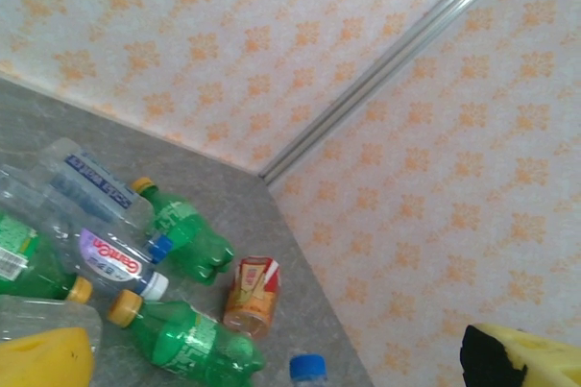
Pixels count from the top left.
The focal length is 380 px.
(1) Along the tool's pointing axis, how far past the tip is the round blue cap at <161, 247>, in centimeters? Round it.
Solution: Along the gripper's pointing direction, the round blue cap at <161, 247> lies ahead of the fingertips by 28 cm.
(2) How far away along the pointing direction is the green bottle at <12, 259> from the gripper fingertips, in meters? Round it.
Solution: The remaining forward travel before the fingers are even with the green bottle at <12, 259> is 0.15 m.
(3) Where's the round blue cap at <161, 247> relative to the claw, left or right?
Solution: To grasp the round blue cap at <161, 247>, the jaws have to slide left.
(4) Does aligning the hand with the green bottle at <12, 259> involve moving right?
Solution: no
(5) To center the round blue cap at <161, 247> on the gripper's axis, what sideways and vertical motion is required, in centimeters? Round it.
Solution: In the tool frame, pointing the fingers straight at the round blue cap at <161, 247> calls for a shift of 12 cm to the left and 15 cm down.
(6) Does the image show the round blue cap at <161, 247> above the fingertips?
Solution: Yes.
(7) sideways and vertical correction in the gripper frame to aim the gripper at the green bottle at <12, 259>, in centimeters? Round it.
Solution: The sideways and vertical offset from the gripper's axis to the green bottle at <12, 259> is 19 cm to the left and 8 cm down.
